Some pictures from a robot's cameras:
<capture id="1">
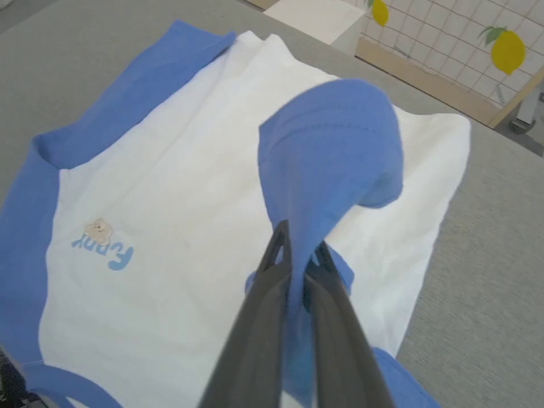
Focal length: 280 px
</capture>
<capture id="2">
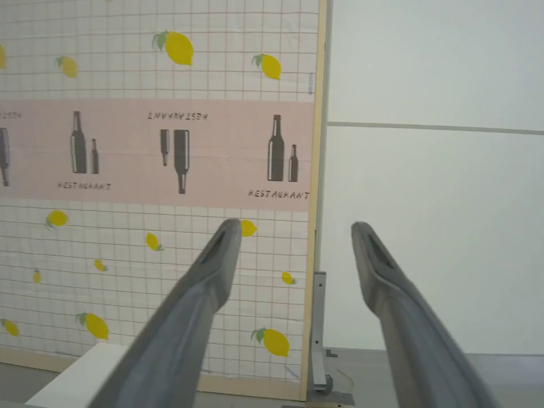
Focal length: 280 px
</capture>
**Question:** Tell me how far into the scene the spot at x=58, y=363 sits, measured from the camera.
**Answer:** 97.3 centimeters.

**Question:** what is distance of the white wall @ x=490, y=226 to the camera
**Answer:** 90.2 centimeters.

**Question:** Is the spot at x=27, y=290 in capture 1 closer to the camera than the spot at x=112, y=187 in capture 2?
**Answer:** Yes.

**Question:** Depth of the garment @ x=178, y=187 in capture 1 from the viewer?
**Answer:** 27.3 centimeters.

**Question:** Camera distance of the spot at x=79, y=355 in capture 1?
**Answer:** 22.3 centimeters.

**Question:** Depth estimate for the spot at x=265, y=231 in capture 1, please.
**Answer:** 25.1 centimeters.

